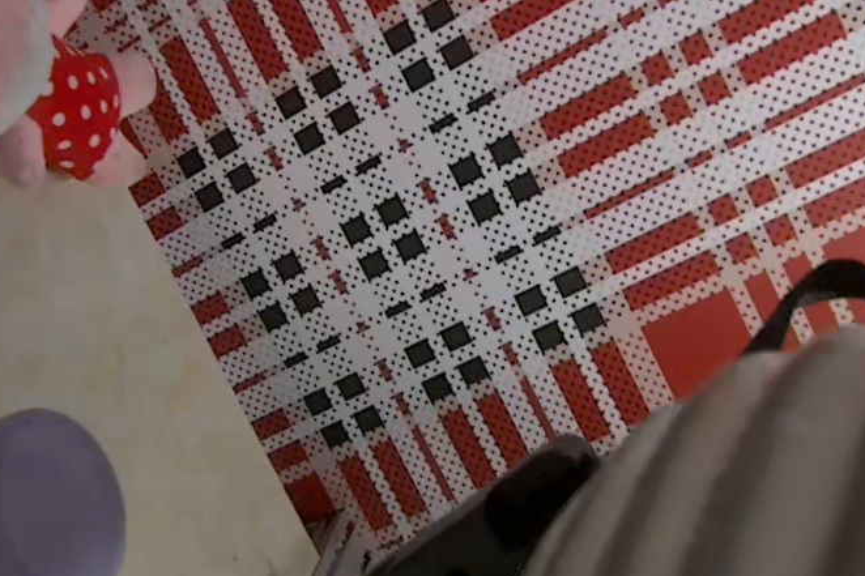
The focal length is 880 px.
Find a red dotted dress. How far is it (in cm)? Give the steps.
Pixel: (75, 111)
Edges: (57, 170), (97, 54)
Size in the image = sqrt((97 - 57)^2 + (170 - 54)^2) = 123 px
True size: about 7.5 cm
Depth = focal length * true size / size in the image = 880 * 7.5 / 123 = 53.7 cm
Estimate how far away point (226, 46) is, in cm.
71.0
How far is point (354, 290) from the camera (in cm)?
73.5
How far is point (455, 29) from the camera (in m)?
0.667
